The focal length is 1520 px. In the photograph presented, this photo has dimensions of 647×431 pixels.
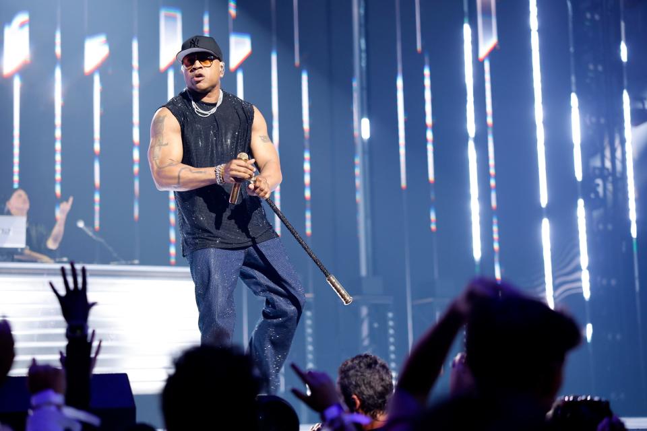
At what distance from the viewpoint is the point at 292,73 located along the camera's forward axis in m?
16.0

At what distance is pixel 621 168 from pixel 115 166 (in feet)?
19.5

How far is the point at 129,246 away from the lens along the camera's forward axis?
17109 millimetres

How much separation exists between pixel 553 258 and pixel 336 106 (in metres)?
2.78

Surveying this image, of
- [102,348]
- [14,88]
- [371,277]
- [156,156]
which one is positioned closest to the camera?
[156,156]

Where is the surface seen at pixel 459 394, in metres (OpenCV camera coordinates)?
(0.13, 0.16, 1.40)

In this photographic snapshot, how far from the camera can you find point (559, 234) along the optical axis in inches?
581

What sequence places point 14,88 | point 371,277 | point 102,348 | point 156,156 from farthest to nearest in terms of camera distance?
point 14,88
point 371,277
point 102,348
point 156,156

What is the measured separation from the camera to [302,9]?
16.0 m

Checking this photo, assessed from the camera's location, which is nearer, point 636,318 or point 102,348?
point 102,348

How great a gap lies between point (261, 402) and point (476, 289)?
289 centimetres

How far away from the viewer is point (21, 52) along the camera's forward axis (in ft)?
55.7

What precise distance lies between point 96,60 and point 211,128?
10452 mm

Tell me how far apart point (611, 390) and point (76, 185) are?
6.68 metres

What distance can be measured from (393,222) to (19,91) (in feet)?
15.4

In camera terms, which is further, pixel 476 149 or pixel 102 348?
pixel 476 149

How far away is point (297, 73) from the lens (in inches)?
630

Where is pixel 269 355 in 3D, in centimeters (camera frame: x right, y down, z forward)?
(-24, 62, 677)

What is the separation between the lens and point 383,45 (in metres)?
15.7

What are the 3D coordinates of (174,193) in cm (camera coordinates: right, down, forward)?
(-69, -10, 705)

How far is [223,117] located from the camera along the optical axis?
23.1 ft

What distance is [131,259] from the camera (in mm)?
17109

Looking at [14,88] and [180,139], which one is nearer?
[180,139]
